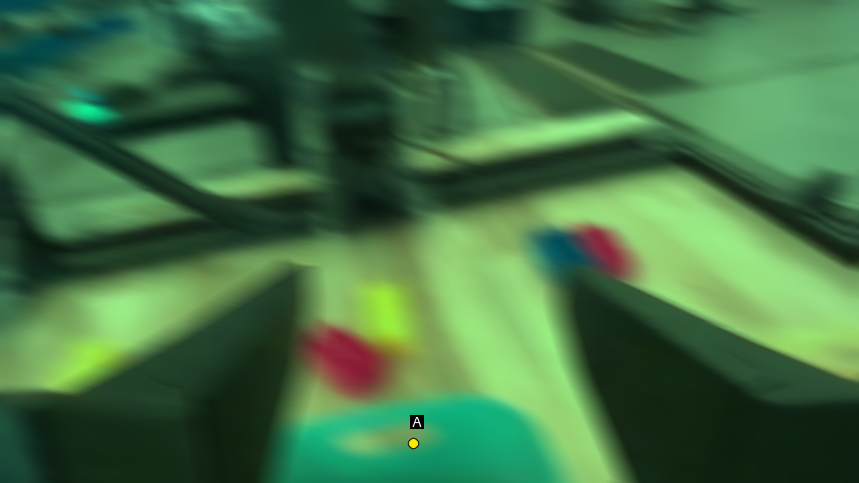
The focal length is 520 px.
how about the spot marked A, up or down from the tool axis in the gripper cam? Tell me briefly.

Needs to go down.

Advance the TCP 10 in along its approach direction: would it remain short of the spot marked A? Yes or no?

no

